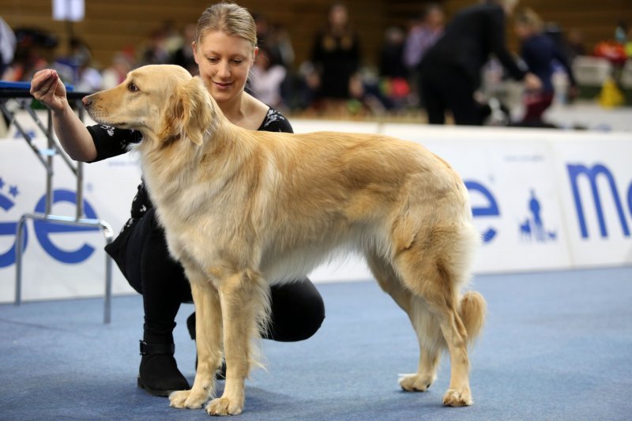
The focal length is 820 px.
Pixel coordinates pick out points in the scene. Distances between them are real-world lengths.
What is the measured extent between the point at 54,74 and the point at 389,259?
1314 millimetres

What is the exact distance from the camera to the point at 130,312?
440 cm

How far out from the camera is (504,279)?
18.2ft

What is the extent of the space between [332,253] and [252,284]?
410mm

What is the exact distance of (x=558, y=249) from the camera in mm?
5969

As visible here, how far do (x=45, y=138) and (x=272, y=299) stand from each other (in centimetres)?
268

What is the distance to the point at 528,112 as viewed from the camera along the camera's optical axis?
9.87m

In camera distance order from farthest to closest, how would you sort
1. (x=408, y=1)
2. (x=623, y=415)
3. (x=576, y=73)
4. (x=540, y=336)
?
(x=408, y=1) > (x=576, y=73) > (x=540, y=336) > (x=623, y=415)

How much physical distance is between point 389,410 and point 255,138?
1059 millimetres

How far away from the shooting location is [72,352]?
356cm

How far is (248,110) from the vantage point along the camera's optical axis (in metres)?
3.29

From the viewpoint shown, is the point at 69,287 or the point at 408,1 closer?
the point at 69,287

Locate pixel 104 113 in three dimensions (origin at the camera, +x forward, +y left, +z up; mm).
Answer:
(2641, 685, 315)

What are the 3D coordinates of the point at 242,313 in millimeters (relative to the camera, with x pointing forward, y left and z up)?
(2723, 247, -343)

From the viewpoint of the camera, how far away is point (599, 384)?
3.18 m

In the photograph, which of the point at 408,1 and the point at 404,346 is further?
the point at 408,1

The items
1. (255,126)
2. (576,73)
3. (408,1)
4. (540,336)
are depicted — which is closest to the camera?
(255,126)

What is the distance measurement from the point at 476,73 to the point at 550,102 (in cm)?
279

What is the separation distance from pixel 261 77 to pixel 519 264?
7937 mm

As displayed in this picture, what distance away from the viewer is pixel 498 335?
406 centimetres

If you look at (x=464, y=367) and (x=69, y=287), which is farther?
(x=69, y=287)

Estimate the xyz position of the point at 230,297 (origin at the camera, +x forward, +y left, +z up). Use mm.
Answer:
(2695, 283, -287)

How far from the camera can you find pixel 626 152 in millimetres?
6316
